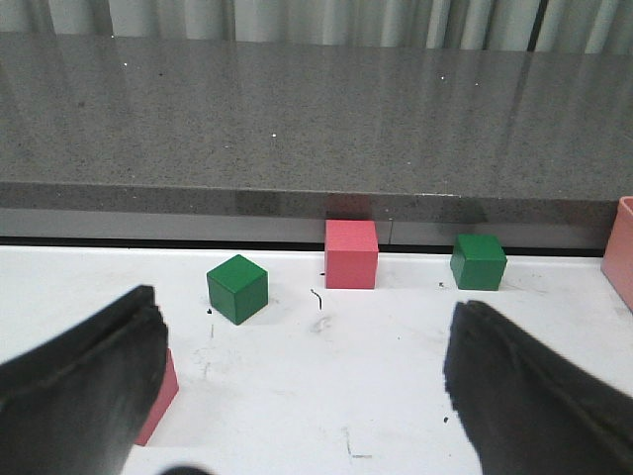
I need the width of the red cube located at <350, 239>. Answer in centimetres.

5.8

